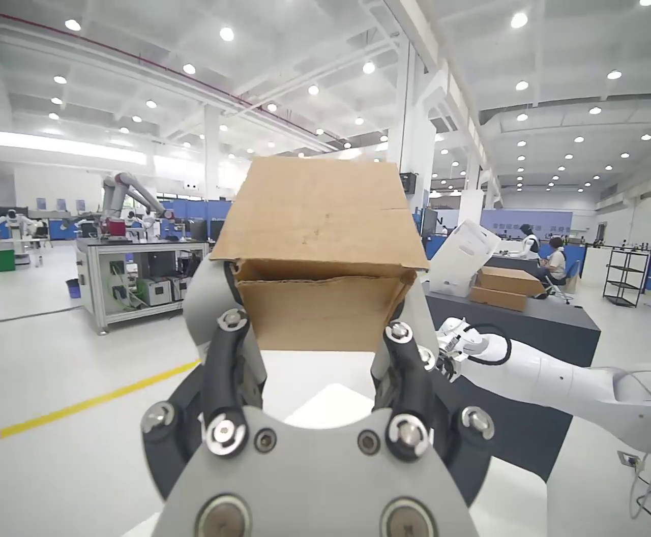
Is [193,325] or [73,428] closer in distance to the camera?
[193,325]

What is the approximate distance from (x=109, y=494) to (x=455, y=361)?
1.539 meters

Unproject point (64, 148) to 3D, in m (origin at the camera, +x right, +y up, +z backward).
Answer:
(-5.878, 2.872, -5.140)

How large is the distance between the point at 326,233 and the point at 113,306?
10.461 feet

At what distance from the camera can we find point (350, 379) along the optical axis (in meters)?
1.950

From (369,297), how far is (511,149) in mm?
8867

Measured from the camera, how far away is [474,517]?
1.380ft

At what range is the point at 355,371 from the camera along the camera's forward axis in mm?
2050

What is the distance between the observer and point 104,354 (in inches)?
79.29

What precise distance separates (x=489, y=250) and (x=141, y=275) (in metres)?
3.498

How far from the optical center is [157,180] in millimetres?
6364

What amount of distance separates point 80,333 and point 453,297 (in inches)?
130.98

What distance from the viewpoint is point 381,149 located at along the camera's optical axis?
7.040 m

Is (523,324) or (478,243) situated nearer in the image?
(523,324)

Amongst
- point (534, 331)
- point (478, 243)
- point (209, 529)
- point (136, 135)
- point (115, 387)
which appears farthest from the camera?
point (136, 135)

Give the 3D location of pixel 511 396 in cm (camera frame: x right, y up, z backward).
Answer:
(34.1, -22.0, -40.5)

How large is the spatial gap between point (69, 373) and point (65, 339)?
0.708 metres

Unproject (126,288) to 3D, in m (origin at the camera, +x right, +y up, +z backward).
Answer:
(-2.063, -0.181, -2.543)

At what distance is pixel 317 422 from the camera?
0.660 m

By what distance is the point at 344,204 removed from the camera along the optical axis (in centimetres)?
11.2

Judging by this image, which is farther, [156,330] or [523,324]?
[156,330]

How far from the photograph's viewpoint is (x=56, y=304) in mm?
2945

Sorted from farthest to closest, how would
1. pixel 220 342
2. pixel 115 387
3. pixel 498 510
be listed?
pixel 115 387
pixel 498 510
pixel 220 342
